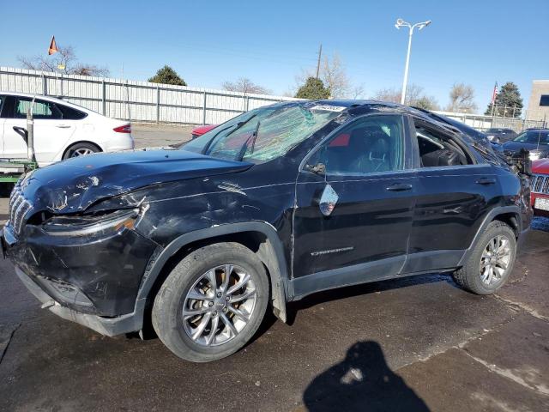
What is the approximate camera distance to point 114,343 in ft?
10.5

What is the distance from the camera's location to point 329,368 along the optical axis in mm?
3061

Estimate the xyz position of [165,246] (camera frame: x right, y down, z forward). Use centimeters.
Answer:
(-64, 24, 264)

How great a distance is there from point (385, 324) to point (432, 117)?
6.65 ft

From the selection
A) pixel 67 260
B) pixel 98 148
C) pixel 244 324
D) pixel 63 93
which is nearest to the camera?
pixel 67 260

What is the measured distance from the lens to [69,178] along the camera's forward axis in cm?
286

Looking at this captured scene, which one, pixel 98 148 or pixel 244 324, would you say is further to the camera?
pixel 98 148

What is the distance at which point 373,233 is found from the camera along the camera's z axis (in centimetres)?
351

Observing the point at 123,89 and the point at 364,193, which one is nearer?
the point at 364,193

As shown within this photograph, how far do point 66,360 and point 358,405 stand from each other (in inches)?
75.1

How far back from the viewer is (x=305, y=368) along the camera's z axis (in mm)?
3047

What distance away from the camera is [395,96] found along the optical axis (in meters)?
56.2

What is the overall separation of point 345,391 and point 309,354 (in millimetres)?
474

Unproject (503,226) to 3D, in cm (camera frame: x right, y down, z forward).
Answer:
(232, 20, 452)

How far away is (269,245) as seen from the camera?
3045mm

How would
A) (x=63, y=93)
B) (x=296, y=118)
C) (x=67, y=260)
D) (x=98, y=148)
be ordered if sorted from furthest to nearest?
(x=63, y=93) > (x=98, y=148) > (x=296, y=118) > (x=67, y=260)

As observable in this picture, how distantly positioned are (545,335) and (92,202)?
3744mm

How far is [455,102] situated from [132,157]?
75679mm

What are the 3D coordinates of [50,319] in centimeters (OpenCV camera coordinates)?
(-176, 89, 351)

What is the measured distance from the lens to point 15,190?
3.28 metres

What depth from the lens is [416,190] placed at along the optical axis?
147 inches

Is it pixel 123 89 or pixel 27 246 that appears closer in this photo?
pixel 27 246

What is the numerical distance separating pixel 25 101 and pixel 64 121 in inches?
26.6
